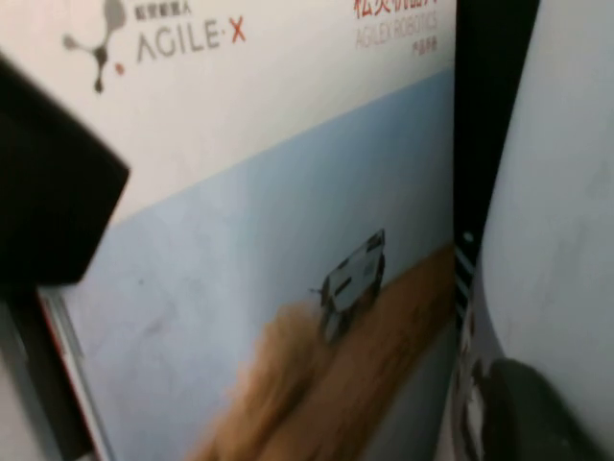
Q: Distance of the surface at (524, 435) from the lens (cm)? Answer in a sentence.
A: The estimated depth of the surface at (524, 435) from the camera is 8.2cm.
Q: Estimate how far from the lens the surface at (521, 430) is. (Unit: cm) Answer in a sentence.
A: Relative to the camera, the surface at (521, 430) sits at a depth of 8.4cm.
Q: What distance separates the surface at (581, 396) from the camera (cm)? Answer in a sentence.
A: The surface at (581, 396) appears at a camera distance of 9.6cm.
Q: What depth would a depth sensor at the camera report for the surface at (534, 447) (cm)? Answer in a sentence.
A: Looking through the camera, the surface at (534, 447) is about 7.9cm away.
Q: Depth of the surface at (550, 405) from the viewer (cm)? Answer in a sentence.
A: The depth at the surface at (550, 405) is 9.0cm.
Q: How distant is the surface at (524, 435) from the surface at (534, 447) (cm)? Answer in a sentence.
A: The 3D distance between the surface at (534, 447) and the surface at (524, 435) comes to 0.3cm.
